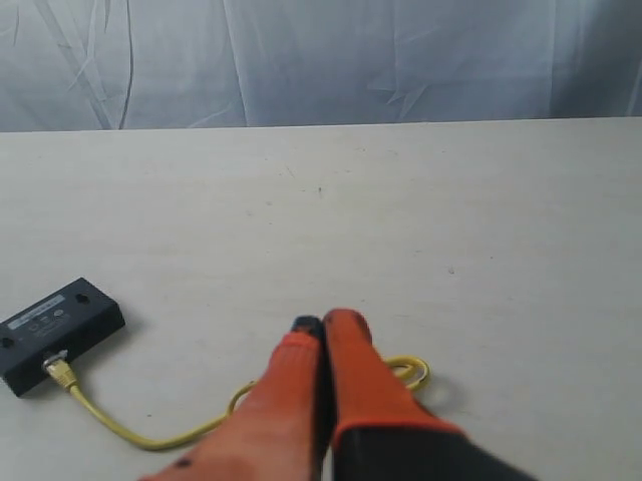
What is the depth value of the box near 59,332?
0.347 m

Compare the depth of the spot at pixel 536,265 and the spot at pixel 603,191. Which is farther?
The spot at pixel 603,191

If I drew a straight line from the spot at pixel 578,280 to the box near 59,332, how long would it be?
0.387 m

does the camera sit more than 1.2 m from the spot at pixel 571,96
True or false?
False

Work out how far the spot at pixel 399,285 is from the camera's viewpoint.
0.401 m

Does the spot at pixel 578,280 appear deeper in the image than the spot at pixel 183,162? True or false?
False

